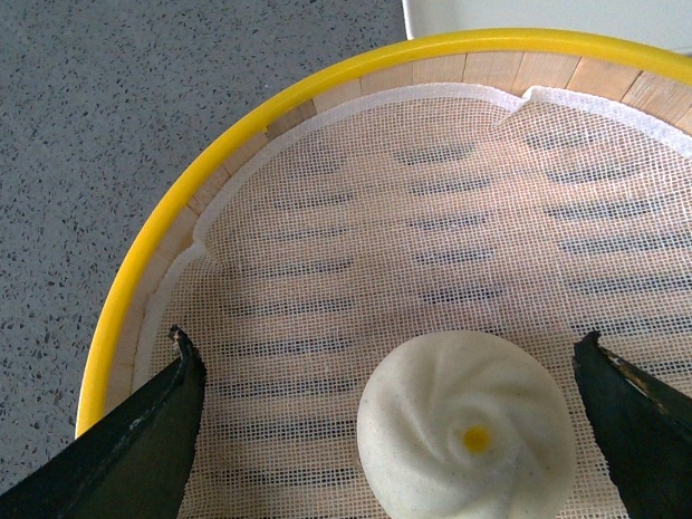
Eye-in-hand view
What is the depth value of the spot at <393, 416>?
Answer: 11.0 centimetres
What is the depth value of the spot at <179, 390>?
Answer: 8.1 centimetres
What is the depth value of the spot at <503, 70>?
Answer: 14.7 centimetres
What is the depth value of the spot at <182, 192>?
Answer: 13.7 centimetres
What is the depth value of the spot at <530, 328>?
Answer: 14.4 centimetres
